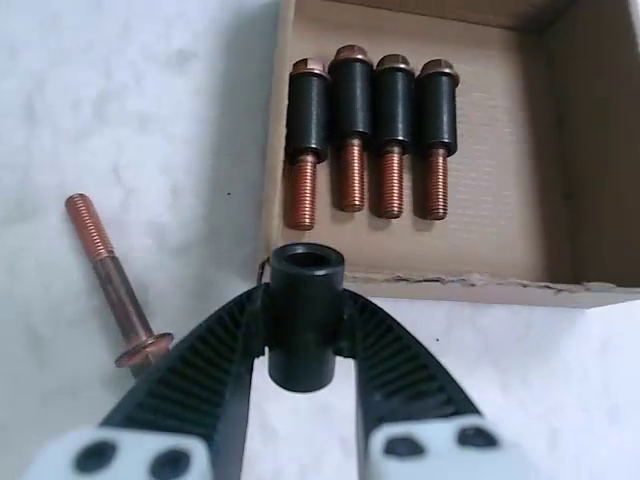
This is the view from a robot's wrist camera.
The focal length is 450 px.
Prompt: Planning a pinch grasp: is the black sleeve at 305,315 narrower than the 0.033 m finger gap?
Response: yes

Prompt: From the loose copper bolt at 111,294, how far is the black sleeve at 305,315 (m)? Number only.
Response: 0.091

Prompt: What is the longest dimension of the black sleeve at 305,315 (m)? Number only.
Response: 0.043

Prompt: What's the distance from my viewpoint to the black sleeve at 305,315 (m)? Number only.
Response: 0.120

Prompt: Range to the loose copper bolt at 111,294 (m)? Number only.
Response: 0.170

